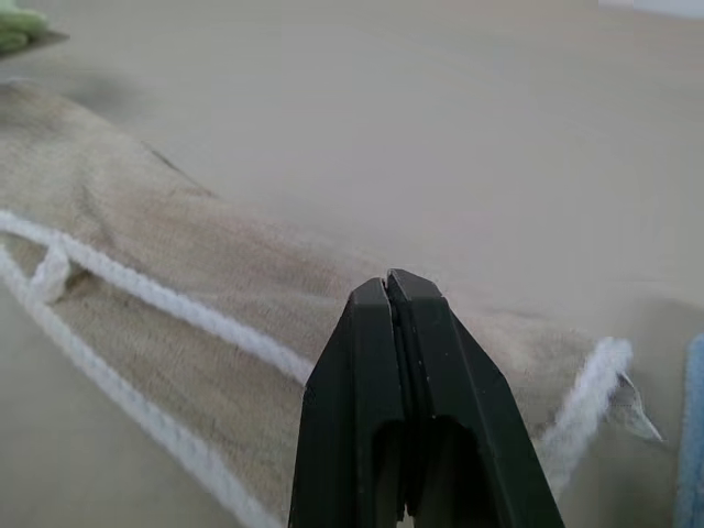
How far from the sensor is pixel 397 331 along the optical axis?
74 millimetres

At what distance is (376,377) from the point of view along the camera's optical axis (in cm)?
6.3

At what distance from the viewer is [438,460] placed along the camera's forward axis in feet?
0.197

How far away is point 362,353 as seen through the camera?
67 mm

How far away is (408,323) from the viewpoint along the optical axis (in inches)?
2.85

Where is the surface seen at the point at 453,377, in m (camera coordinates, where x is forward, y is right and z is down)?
(0.062, 0.016, 0.017)

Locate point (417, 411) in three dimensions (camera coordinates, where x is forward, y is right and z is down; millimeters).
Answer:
(61, 10, 21)

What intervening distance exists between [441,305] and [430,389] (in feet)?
0.063

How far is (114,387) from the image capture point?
0.586 feet

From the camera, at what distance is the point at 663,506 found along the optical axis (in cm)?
13.9

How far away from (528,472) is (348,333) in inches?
1.31

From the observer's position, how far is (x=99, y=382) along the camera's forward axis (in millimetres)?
181

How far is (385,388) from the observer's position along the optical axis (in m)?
0.062

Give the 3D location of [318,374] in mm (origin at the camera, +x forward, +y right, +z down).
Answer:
(67, -4, 17)
